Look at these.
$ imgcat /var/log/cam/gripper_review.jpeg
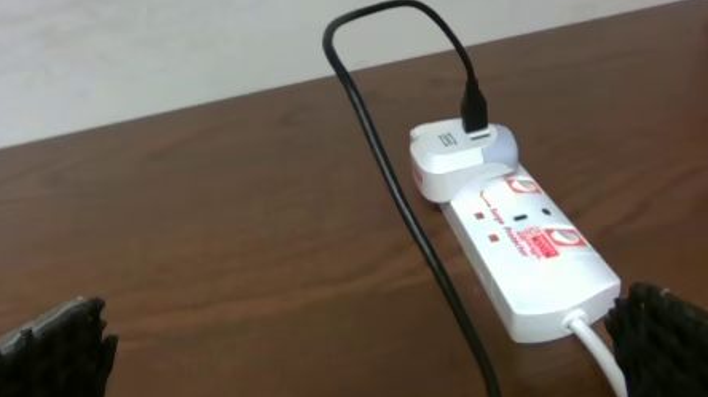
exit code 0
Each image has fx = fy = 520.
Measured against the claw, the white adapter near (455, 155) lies right.
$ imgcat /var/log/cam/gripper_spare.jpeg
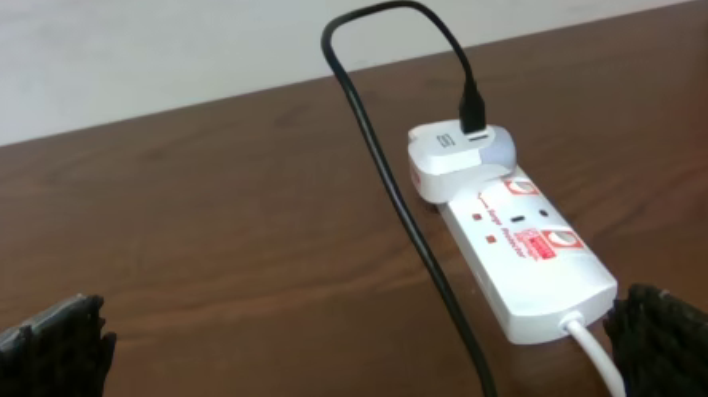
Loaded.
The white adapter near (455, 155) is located 25.3 cm from the end effector's fingertips.
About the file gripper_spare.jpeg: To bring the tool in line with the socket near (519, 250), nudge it right.
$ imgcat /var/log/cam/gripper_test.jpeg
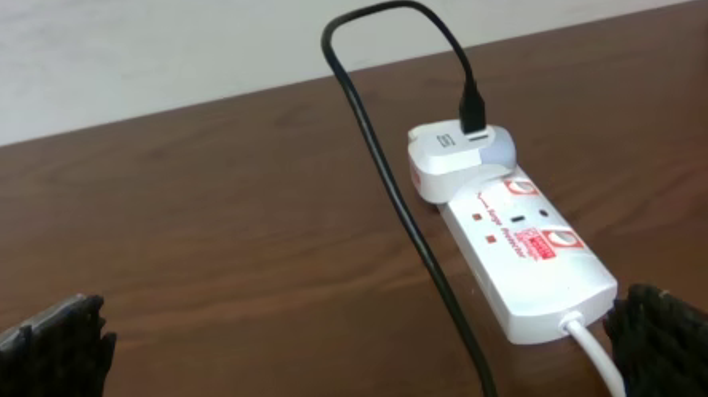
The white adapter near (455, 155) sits 25.3 cm from the gripper's fingertips.
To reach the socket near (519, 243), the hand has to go right.
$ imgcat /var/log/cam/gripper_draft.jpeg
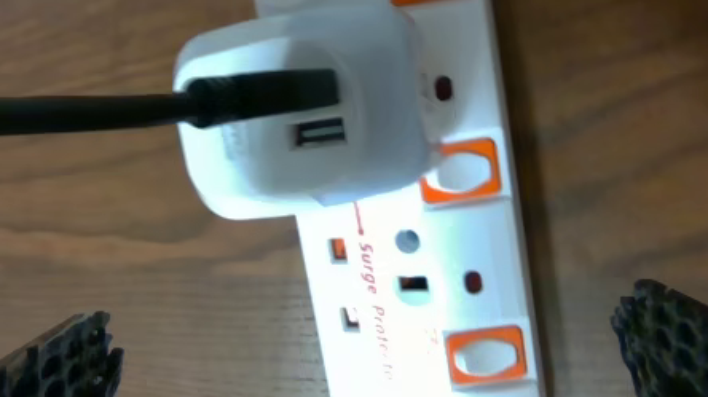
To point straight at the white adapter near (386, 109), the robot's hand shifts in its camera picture up.
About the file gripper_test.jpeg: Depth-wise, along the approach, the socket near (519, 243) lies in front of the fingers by 18.0 cm.
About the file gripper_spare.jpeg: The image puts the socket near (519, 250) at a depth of 29.5 cm.
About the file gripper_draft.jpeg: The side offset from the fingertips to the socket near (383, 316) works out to 1.1 cm to the right.
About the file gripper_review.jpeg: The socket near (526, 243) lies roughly 23.0 cm from the fingertips.
